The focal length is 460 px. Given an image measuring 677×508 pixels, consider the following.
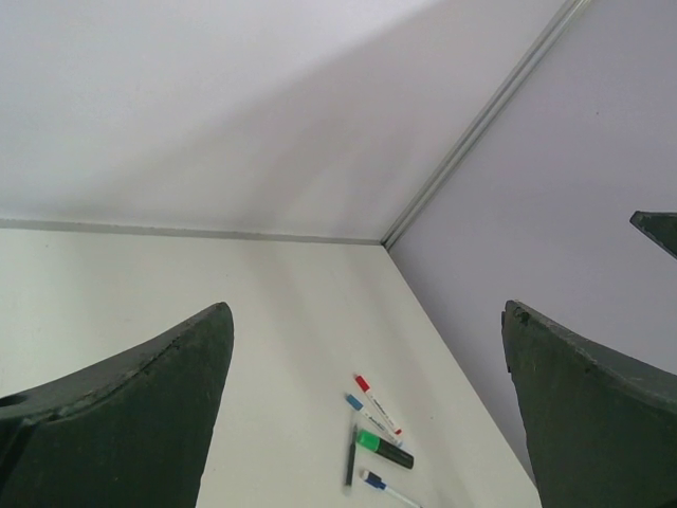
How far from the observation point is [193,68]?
66.1 cm

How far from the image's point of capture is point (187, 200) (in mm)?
839

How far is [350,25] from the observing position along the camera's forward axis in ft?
2.333

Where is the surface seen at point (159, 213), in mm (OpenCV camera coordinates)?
(-318, -72, 833)

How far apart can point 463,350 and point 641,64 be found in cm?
68.5

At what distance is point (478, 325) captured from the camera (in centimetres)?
103.4

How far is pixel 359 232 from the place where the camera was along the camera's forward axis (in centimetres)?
115.6

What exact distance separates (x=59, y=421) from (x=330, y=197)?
94.7cm

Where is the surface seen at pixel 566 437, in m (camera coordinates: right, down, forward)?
(0.050, 0.041, 0.096)

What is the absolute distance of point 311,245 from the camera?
3.422 feet

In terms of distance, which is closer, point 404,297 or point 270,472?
point 270,472

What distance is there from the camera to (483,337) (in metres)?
1.024

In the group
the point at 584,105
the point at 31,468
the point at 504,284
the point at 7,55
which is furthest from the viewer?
the point at 504,284

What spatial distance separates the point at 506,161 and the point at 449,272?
29.4cm

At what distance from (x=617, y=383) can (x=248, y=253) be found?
2.870 ft

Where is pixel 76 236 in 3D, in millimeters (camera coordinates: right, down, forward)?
(-415, -28, 752)

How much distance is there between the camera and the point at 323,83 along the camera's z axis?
772 millimetres

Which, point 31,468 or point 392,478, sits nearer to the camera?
point 31,468

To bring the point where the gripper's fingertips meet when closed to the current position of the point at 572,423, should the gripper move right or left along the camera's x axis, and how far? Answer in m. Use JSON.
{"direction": "right", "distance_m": 0.040}

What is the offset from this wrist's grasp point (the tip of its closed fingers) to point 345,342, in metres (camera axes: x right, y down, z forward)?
(0.005, 0.153, 0.732)

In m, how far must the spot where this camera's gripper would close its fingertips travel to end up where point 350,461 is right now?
0.630

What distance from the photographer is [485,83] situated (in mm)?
936

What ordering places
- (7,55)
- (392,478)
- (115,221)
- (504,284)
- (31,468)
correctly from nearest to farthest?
(31,468) < (7,55) < (392,478) < (115,221) < (504,284)

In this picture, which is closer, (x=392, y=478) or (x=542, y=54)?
(x=392, y=478)

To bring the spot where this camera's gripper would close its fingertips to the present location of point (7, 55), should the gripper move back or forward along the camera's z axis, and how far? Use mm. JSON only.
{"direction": "forward", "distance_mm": 411}

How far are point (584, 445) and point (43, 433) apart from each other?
0.095 m

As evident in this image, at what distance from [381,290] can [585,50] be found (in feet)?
2.139
